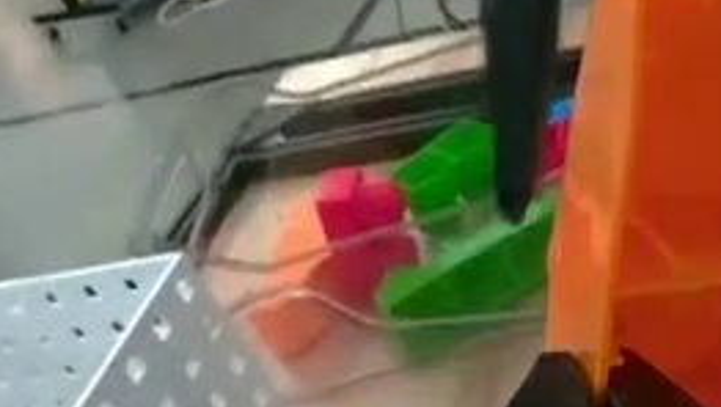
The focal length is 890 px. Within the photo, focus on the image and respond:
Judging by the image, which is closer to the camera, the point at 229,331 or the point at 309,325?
the point at 229,331

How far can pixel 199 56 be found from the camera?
3.816 meters

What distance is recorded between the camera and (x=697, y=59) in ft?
0.309

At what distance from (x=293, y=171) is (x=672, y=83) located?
1.775 ft

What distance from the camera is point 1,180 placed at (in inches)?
139.40

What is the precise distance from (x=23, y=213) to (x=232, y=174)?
2.771 m

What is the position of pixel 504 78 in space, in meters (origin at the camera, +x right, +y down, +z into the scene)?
(0.026, -0.022, 0.158)

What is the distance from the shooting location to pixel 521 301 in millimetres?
432

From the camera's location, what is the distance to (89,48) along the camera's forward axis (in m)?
4.488

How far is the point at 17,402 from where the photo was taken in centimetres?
43.3

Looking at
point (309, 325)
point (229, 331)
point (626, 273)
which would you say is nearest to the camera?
point (626, 273)

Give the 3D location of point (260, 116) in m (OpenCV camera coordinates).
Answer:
(-0.073, -0.065, 0.700)

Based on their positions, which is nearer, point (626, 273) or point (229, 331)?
point (626, 273)

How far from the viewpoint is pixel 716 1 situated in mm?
91

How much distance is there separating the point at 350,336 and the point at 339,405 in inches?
1.92

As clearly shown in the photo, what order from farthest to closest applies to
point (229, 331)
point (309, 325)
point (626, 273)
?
point (309, 325) > point (229, 331) > point (626, 273)

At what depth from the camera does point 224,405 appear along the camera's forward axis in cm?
35.1

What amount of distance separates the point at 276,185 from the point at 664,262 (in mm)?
532

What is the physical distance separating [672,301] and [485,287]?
327 mm

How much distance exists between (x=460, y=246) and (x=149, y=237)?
263 millimetres

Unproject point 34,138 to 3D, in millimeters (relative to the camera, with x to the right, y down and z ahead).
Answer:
(-1266, -252, 3781)

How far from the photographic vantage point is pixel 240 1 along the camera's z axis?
4241mm
